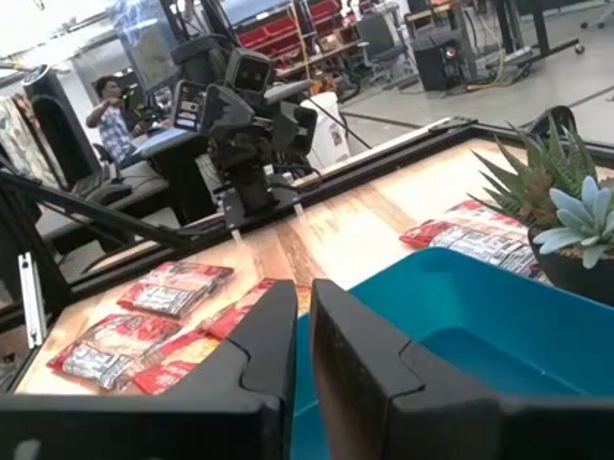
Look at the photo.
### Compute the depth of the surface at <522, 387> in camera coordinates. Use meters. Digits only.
0.334

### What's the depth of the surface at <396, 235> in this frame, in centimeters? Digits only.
62.6

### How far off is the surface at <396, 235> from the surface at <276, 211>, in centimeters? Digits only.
24.1

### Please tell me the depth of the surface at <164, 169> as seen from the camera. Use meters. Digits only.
1.098

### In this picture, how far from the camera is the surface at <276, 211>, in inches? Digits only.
31.3

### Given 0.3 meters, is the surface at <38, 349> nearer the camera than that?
No.

